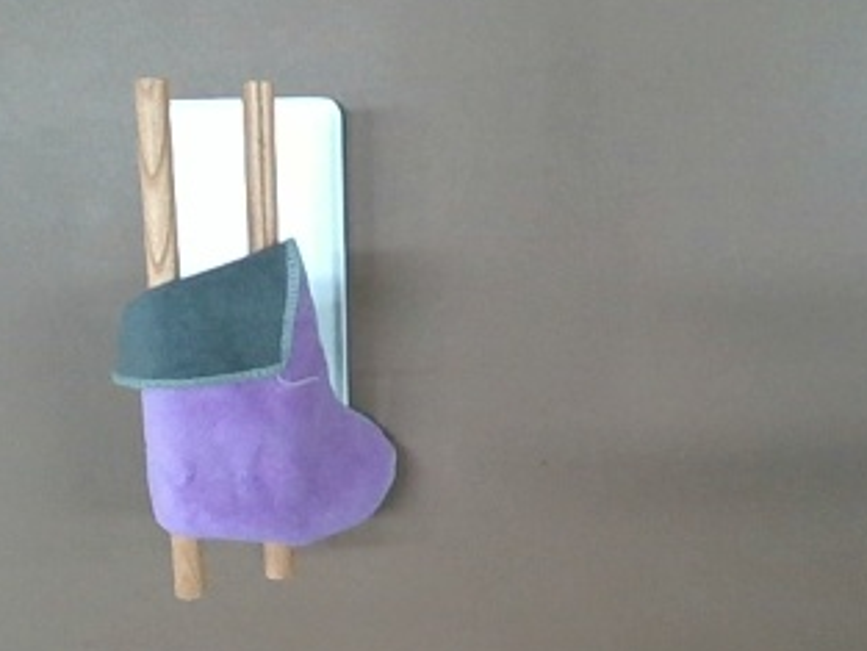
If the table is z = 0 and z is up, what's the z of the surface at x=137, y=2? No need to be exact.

It's 0 cm up.

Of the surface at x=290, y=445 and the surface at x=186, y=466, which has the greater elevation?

The surface at x=186, y=466 is higher.

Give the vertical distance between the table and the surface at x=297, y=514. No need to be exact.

Its height is 11 cm.

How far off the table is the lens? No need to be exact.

It's 60 cm up.

